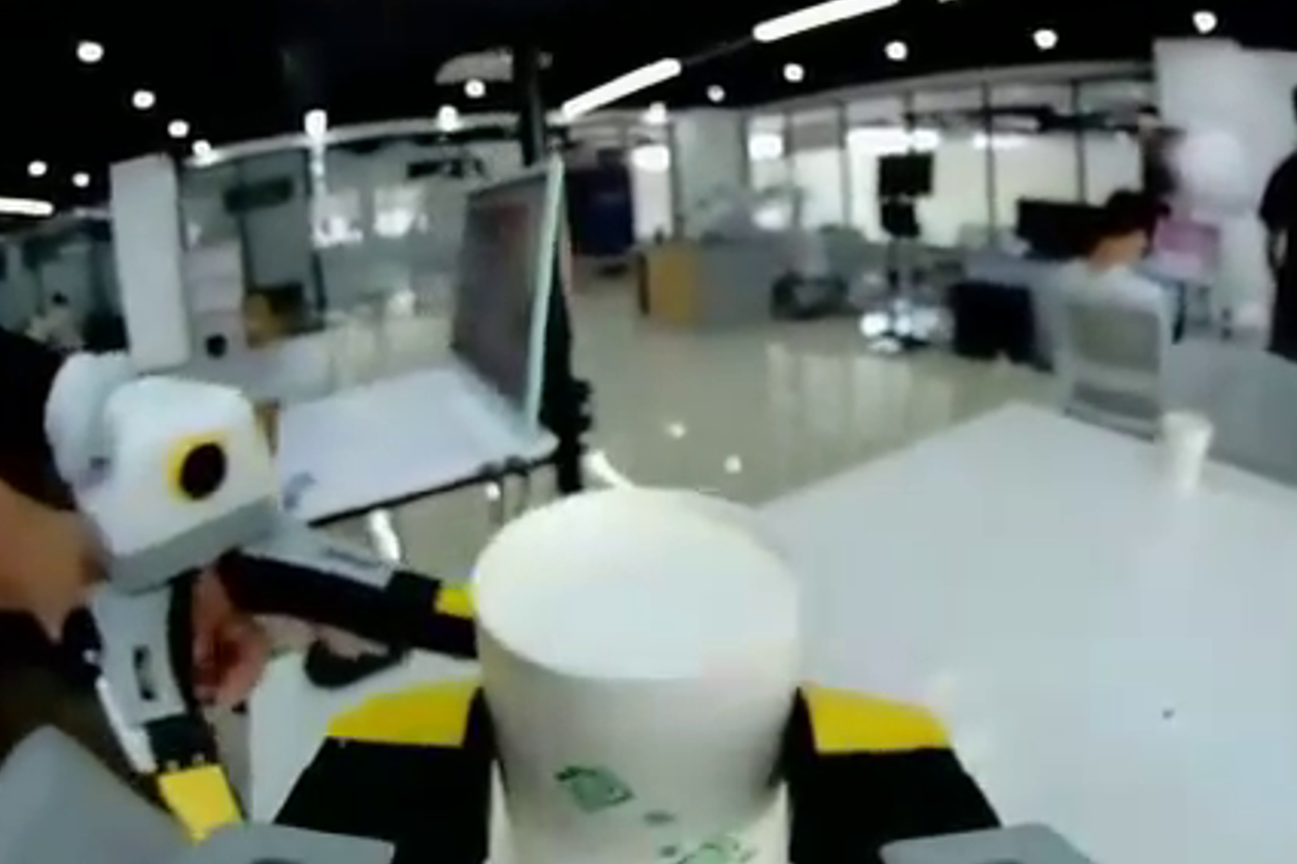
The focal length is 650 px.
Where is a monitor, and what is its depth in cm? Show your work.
Location: (511, 242)
Edges: (492, 388), (515, 175)
Size in the image = sqrt((515 - 492)^2 + (388 - 175)^2) = 214 px
Actual size ≈ 21.1 cm
Distance from the camera = focal length * actual size / size in the image = 650 * 21.1 / 214 = 64.1 cm
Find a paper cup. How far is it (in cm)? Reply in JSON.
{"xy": [639, 609], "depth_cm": 9.0}
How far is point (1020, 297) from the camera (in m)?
3.668
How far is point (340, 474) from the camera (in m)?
0.543
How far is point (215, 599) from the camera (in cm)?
22.1
